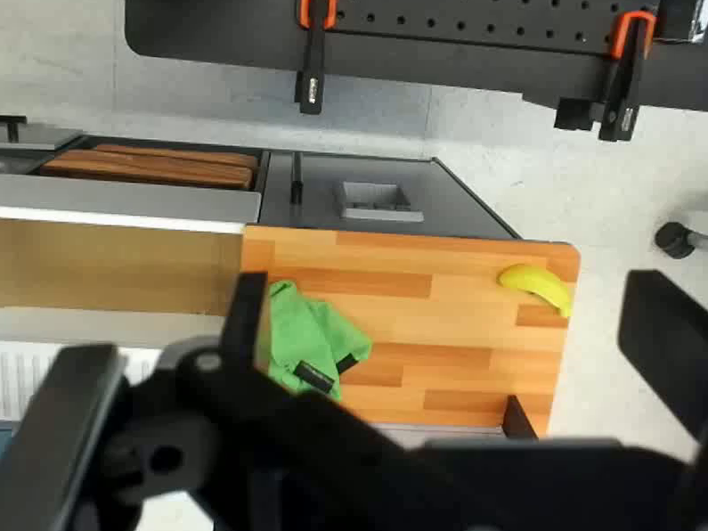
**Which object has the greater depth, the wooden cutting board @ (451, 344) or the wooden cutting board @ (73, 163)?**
the wooden cutting board @ (73, 163)

